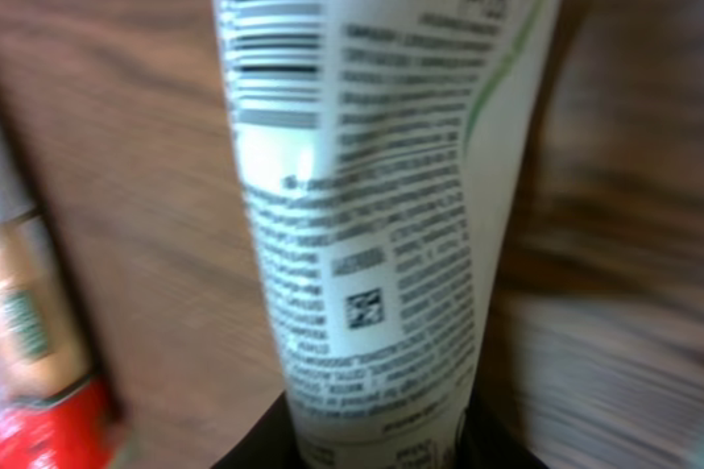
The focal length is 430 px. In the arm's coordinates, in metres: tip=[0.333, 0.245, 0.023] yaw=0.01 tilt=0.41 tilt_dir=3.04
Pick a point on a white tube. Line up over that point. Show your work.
White tube: at (382, 81)
Where the gripper would land: (424, 315)
Offset right in the picture ≈ 0.005 m, after correcting for the viewing angle (in raw pixels, the point is left of the landing spot)
Offset up in the picture ≈ 0.065 m
Picture right, in the arm's axes = (cos(yaw), sin(yaw)) = (cos(0.01), sin(0.01)) = (1.000, 0.010)
Picture up, in the arm's axes = (-sin(yaw), cos(yaw)) = (-0.010, 1.000)
Move = offset right · picture right + offset up · picture up = 0.005 · (1.000, 0.010) + 0.065 · (-0.010, 1.000) = (0.004, 0.065) m
New position = tip + move = (0.333, 0.245) + (0.004, 0.065) = (0.337, 0.310) m
Length of the move = √(0.004² + 0.065²) = 0.065 m
Lined up before the move (within 0.02 m)? 0.065 ≥ 0.02, so no
